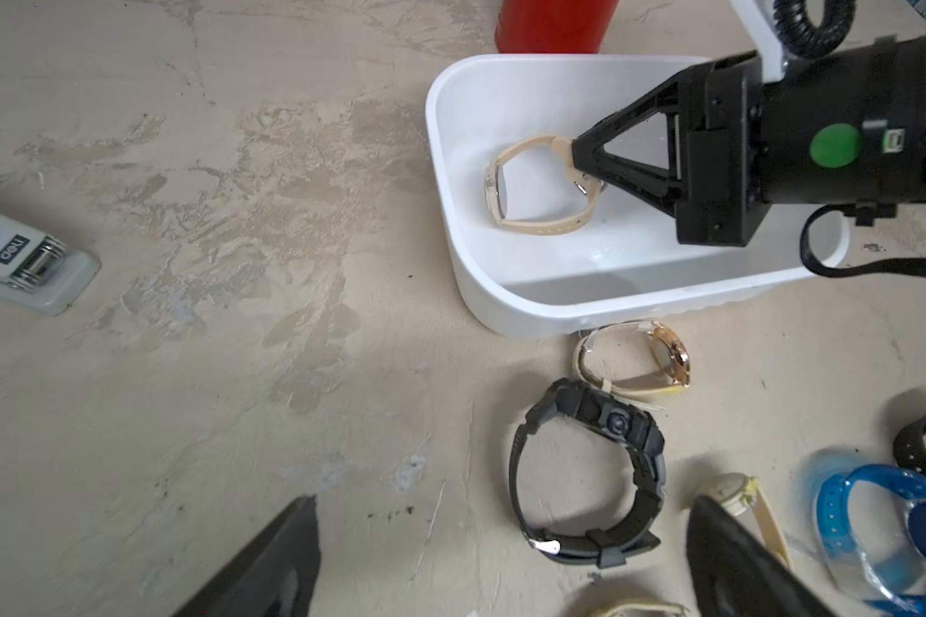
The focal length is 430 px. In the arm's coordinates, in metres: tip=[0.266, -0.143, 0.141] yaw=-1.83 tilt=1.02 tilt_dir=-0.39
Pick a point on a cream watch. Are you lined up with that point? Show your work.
Cream watch: pixel (498, 211)
Going straight down, the gripper lands at: (453, 529)
Offset right in the image ≈ 0.018 m
Offset up in the image ≈ 0.165 m
Image right, in the arm's axes = (cos(yaw), sin(yaw)) = (cos(-1.83), sin(-1.83)) = (-0.256, -0.967)
Image up, in the arm's axes = (-sin(yaw), cos(yaw)) = (0.967, -0.256)
Move = offset right · image right + offset up · image up = 0.018 · (-0.256, -0.967) + 0.165 · (0.967, -0.256) = (0.155, -0.060) m
New position = tip + move = (0.266, -0.143) + (0.155, -0.060) = (0.421, -0.203) m
Distance to move = √(0.155² + (-0.060)²) = 0.166 m
Lined up (within 0.02 m)? 0.166 ≥ 0.02, so no
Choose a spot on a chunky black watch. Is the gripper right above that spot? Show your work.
Chunky black watch: pixel (608, 417)
Going straight down, the gripper lands at: (453, 529)
Offset right in the image ≈ 0.061 m
Offset up in the image ≈ 0.038 m
Image right, in the arm's axes = (cos(yaw), sin(yaw)) = (cos(-1.83), sin(-1.83)) = (-0.256, -0.967)
Image up, in the arm's axes = (-sin(yaw), cos(yaw)) = (0.967, -0.256)
Move = offset right · image right + offset up · image up = 0.061 · (-0.256, -0.967) + 0.038 · (0.967, -0.256) = (0.021, -0.069) m
New position = tip + move = (0.266, -0.143) + (0.021, -0.069) = (0.287, -0.212) m
Distance to move = √(0.021² + (-0.069)²) = 0.072 m
Lined up (within 0.02 m)? 0.072 ≥ 0.02, so no
